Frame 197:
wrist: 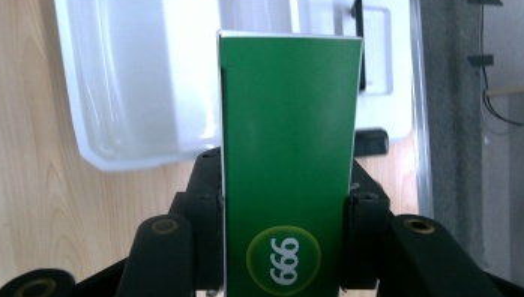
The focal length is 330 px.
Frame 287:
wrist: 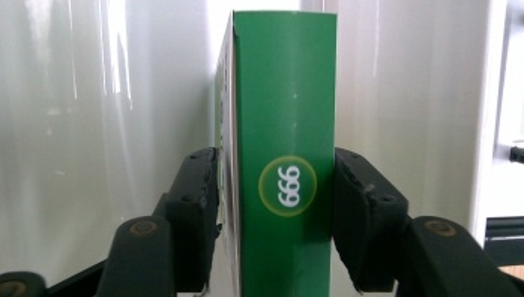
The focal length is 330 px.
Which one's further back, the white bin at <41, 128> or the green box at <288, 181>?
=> the white bin
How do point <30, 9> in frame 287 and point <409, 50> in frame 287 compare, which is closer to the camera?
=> point <30, 9> in frame 287
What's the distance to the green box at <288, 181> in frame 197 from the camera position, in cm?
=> 7.8 centimeters
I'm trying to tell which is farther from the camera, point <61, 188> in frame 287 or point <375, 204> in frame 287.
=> point <61, 188> in frame 287
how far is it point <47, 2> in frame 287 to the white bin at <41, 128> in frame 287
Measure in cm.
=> 7.7 centimeters
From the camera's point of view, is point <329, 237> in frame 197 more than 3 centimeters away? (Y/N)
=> Y
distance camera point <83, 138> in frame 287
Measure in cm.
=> 20.6 centimeters
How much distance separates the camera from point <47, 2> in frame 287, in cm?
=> 19.2 centimeters
